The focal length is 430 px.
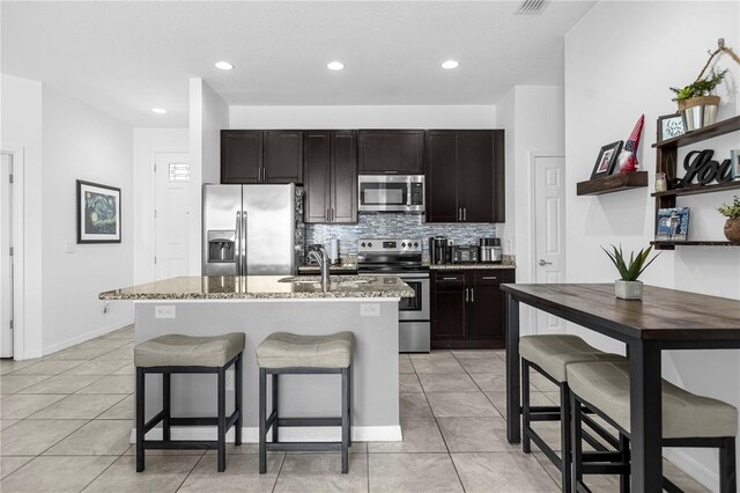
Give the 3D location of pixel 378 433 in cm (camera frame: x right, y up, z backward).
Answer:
(5, -111, -254)

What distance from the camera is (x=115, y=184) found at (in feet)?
18.5

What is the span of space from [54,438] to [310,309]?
5.73 feet

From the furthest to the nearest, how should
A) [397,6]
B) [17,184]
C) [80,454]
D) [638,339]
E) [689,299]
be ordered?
[17,184] → [397,6] → [80,454] → [689,299] → [638,339]

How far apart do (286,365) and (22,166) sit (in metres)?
4.05

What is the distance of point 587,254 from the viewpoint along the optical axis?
313 cm

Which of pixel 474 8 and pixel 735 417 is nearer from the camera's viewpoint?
pixel 735 417

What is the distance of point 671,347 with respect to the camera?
136cm

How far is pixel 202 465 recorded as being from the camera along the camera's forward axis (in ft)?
7.45

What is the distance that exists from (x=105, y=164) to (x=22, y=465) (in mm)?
4172

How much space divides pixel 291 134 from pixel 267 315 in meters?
2.94

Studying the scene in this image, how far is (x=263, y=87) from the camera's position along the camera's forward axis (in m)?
4.54

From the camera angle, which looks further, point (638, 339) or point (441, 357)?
point (441, 357)

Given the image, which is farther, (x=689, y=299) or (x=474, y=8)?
(x=474, y=8)

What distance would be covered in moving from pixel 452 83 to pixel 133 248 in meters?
4.82

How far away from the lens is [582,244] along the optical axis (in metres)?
3.20

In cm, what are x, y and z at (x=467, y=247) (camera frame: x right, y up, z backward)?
(115, -1, -503)

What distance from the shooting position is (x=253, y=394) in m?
2.55

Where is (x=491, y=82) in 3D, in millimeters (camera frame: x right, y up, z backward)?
(1279, 1716, -4469)

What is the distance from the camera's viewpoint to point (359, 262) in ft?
16.0

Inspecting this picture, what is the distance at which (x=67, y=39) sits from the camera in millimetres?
3490

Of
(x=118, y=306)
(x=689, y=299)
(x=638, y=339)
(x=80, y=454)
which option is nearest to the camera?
(x=638, y=339)

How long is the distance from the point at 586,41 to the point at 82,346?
581cm
